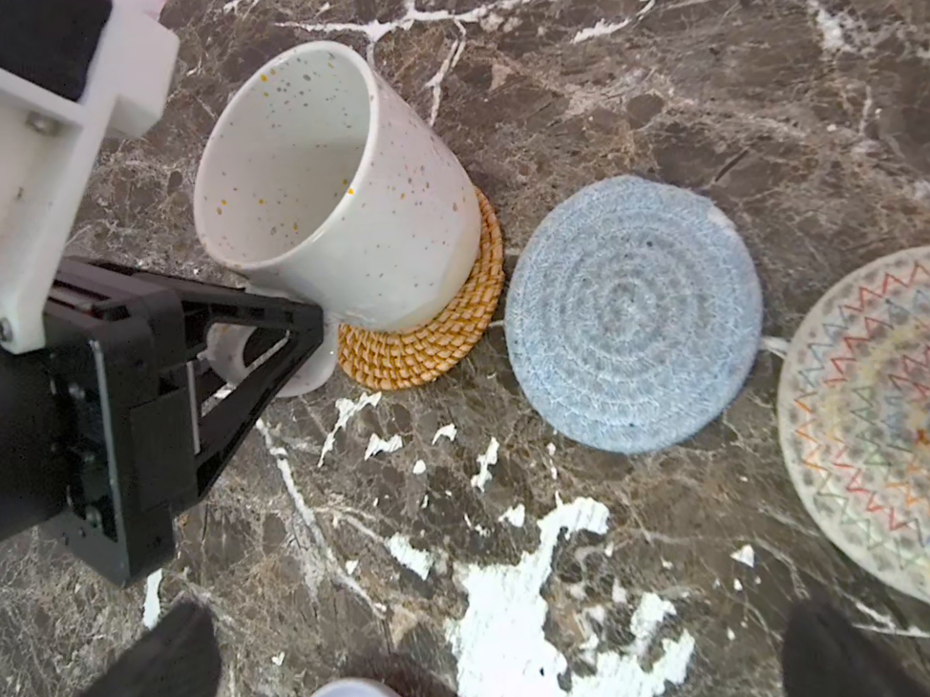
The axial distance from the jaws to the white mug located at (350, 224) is 14.6 cm.
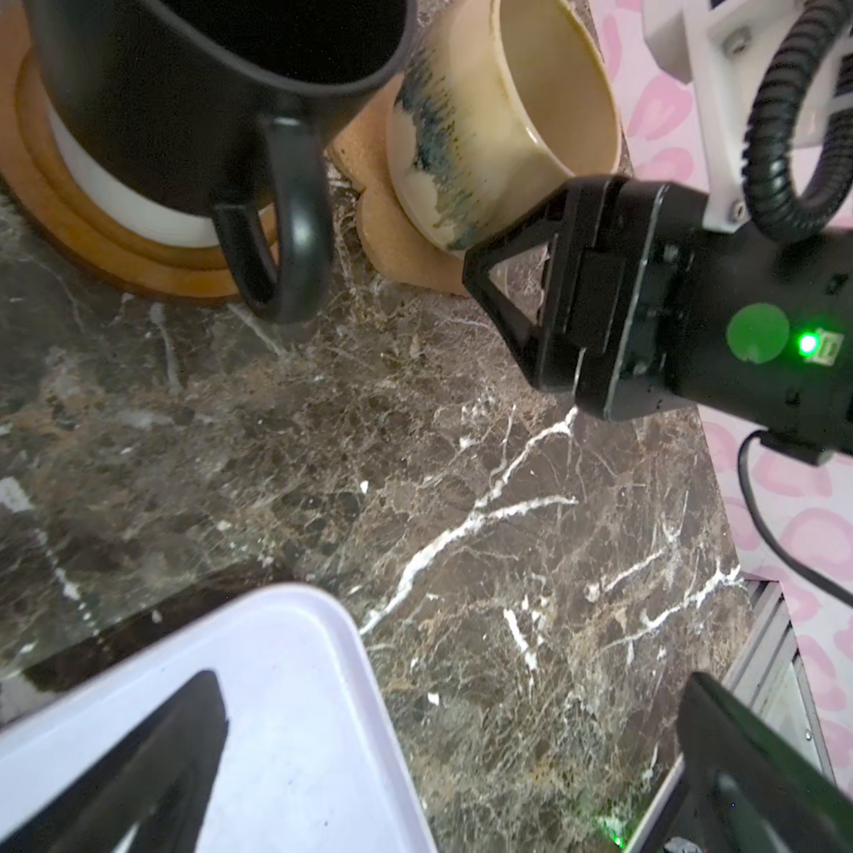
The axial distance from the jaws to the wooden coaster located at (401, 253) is 19.6 cm.
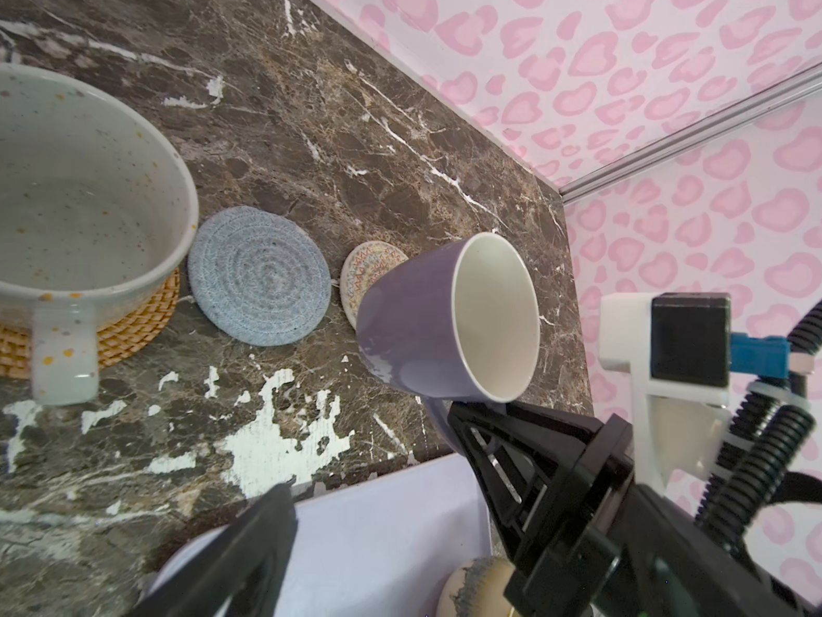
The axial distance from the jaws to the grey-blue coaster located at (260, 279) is 19.7 cm.
